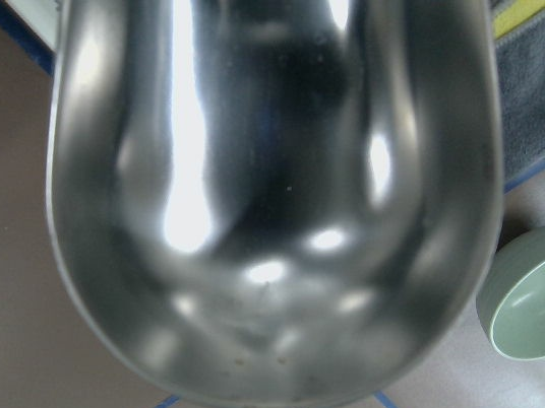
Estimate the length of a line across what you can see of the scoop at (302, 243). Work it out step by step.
Actual span ≈ 13.0 cm
Opposite edges: (53, 243), (494, 243)
Apparent span = 494 − 53 = 441 px
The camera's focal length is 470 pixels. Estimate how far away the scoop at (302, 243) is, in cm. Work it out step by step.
Distance from the camera = focal length × actual span / apparent span = 470 × 13.0 / 441 = 13.9 cm
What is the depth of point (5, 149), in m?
0.290
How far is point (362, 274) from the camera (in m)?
0.132
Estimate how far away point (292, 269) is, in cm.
12.9
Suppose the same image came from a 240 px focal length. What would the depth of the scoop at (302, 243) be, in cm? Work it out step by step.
Distance from the camera = focal length × actual span / apparent span = 240 × 13.0 / 441 = 7.1 cm
